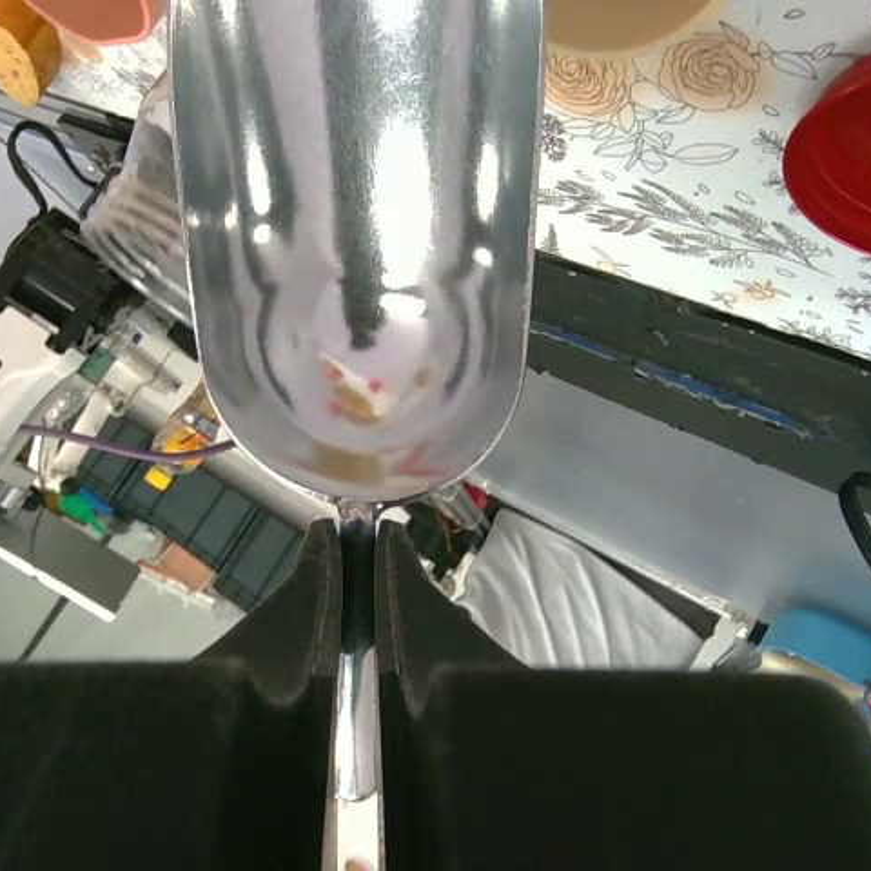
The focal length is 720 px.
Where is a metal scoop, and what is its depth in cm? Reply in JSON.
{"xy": [360, 135], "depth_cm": 10.5}
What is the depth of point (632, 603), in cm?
101.7
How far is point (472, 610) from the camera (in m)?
1.090
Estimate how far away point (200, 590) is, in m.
2.610
